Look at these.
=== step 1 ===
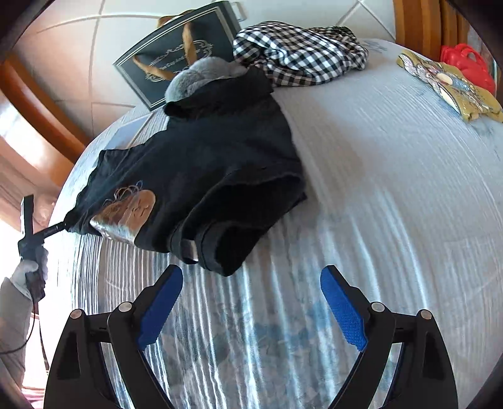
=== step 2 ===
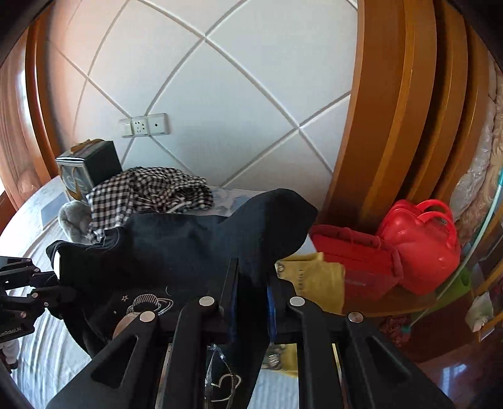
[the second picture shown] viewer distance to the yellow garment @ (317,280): 31 centimetres
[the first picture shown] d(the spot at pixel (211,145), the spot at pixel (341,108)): 18 centimetres
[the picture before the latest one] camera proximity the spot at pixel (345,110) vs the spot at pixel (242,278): the spot at pixel (242,278)
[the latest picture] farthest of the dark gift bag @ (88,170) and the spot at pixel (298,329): the dark gift bag @ (88,170)
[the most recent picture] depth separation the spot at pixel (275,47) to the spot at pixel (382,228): 10 centimetres
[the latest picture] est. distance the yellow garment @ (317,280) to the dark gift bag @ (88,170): 56 centimetres
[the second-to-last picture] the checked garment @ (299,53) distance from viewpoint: 22 centimetres
